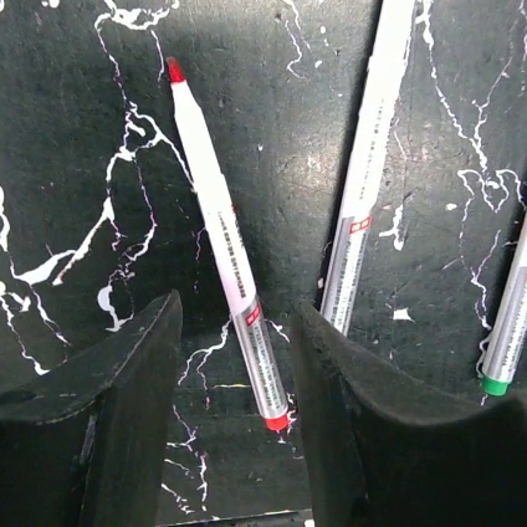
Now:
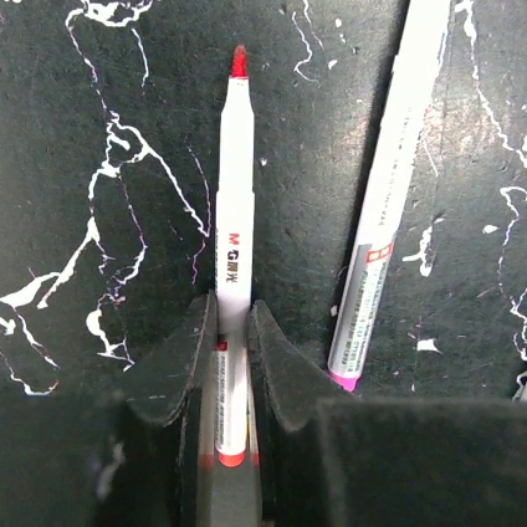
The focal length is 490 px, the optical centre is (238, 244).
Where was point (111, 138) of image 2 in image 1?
[129, 126]
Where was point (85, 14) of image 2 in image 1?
[112, 18]
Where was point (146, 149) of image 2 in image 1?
[159, 136]
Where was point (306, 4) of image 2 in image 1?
[297, 14]
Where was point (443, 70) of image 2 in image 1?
[408, 70]
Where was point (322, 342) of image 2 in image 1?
hidden
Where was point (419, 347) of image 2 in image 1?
[395, 316]
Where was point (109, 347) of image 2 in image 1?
[118, 322]
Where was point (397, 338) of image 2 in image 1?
[375, 308]
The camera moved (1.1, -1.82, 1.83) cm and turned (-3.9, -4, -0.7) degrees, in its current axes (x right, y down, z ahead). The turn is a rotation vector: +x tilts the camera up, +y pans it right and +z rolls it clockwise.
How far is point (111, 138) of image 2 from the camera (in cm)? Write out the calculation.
Same point in image 1: (129, 126)
Lens distortion: small
With the camera's turn undone = (129, 126) rotated by (3.9, 4, 0.7) degrees = (164, 91)
Shift in x = 164 - 111 = 53 px
Pixels from centre = 164 - 238 = -74 px
Depth = (focal length * move right - pixels from centre * move ahead) / shift = (490 * 1.1 - (-74) * 1.83) / 53 = (539 - (-135.42)) / 53 = 674.42 / 53 = 12.7 cm
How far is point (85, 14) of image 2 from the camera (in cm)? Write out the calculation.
Same point in image 1: (112, 18)
Lens distortion: small
With the camera's turn undone = (112, 18) rotated by (3.9, 4, 0.7) degrees = (147, -21)
Shift in x = 147 - 85 = 62 px
Pixels from centre = 147 - 238 = -91 px
Depth = (focal length * move right - pixels from centre * move ahead) / shift = (490 * 1.1 - (-91) * 1.83) / 62 = (539 - (-166.53)) / 62 = 705.53 / 62 = 11.4 cm
